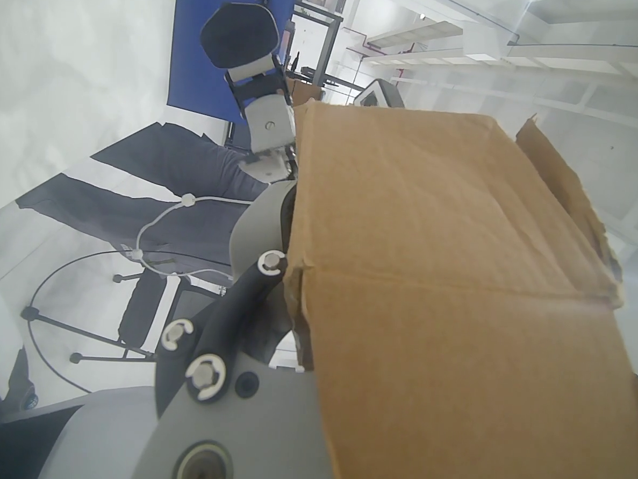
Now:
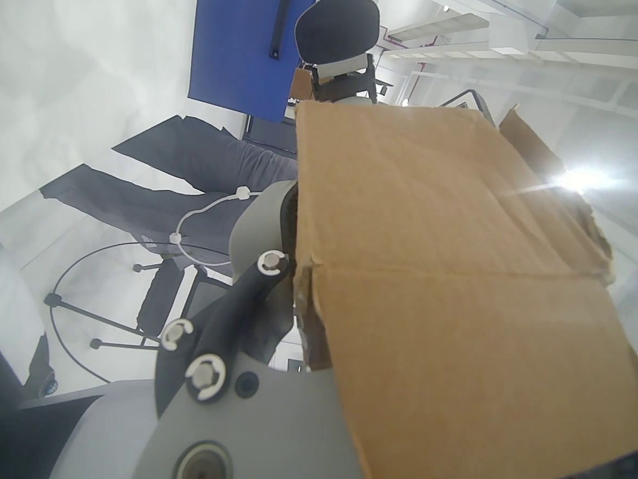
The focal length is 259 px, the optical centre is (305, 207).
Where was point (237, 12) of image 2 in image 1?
hidden
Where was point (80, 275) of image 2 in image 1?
[57, 287]
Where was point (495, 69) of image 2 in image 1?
[470, 74]
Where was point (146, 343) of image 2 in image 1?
[128, 355]
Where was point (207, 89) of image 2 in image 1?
[185, 96]
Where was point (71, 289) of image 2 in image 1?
[49, 302]
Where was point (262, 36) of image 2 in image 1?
hidden
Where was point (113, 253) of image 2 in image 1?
[91, 264]
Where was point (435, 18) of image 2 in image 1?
[411, 25]
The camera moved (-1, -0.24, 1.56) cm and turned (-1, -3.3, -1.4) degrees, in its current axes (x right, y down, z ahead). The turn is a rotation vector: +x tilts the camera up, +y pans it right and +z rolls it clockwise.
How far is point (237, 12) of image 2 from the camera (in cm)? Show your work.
Match in image 1: hidden, so can't triangulate
Estimated depth ≈ 51.4 cm
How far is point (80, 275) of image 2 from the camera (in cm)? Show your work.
Match in image 1: (57, 287)
Lens distortion: too large to triangulate
Estimated depth ≈ 124.8 cm
